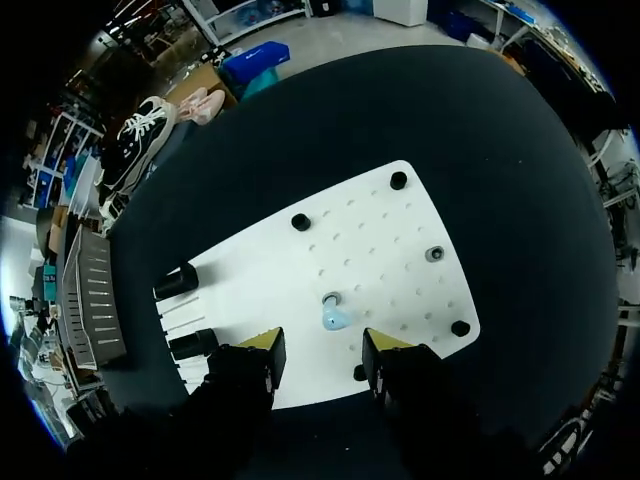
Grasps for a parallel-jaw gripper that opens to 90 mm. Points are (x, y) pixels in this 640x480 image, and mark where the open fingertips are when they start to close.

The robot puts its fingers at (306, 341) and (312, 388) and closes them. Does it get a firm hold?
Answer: No

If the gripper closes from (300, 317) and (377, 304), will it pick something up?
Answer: Yes

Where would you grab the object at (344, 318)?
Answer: [[313, 322], [357, 293]]

